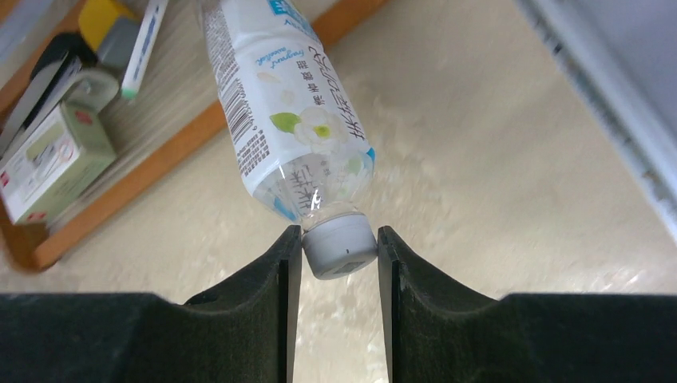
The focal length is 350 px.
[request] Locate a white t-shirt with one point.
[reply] White t-shirt not found
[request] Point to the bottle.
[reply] (x=279, y=104)
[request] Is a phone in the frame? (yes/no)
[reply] No
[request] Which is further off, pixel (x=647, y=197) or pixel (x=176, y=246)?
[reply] Pixel (x=176, y=246)
